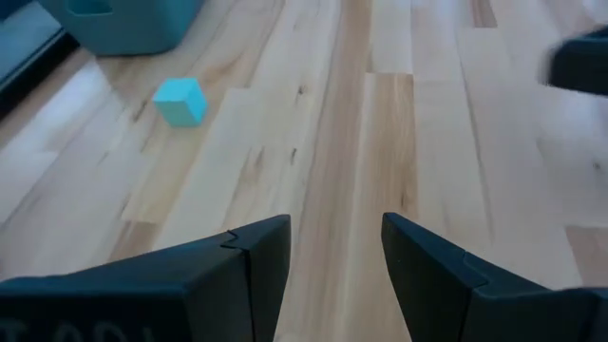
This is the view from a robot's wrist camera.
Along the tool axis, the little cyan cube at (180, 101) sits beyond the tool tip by 0.161 metres.
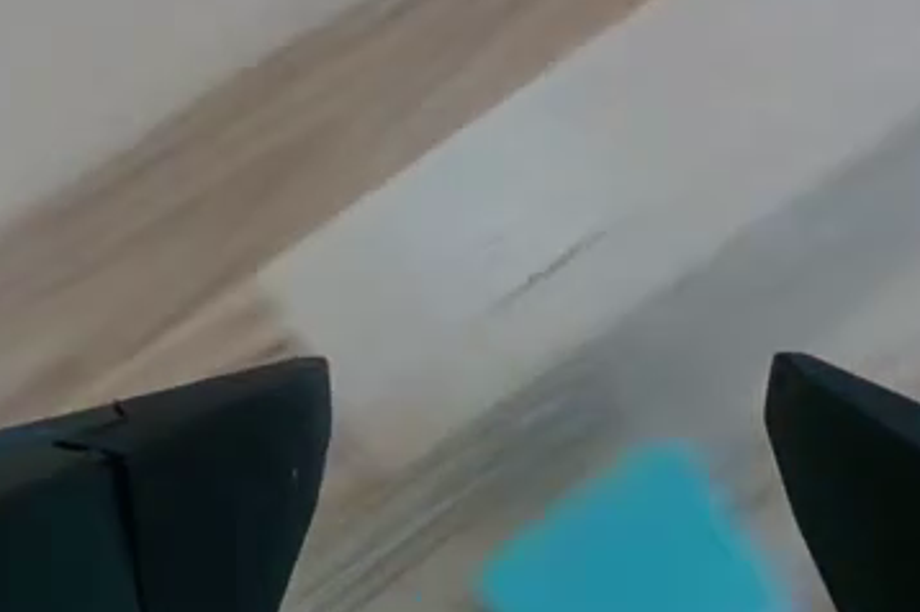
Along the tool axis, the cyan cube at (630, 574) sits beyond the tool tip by 0.018 metres.
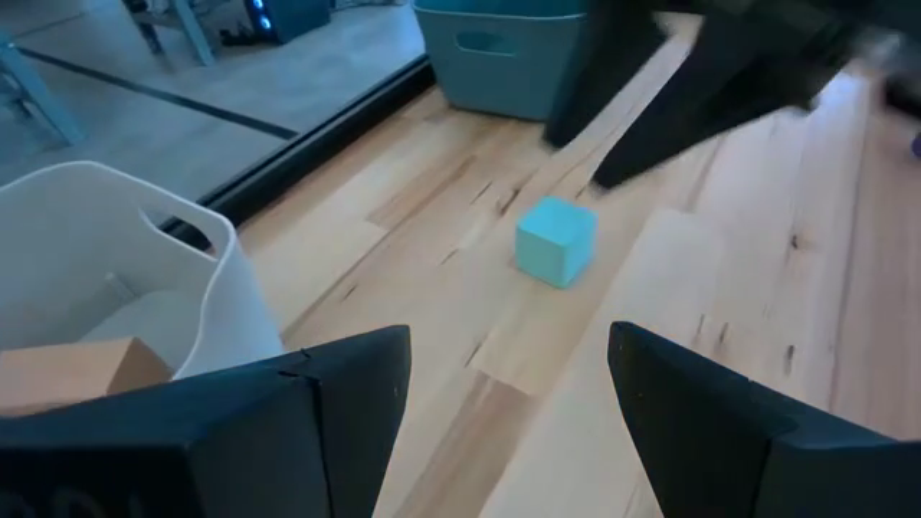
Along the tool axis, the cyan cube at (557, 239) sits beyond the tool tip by 0.115 metres.
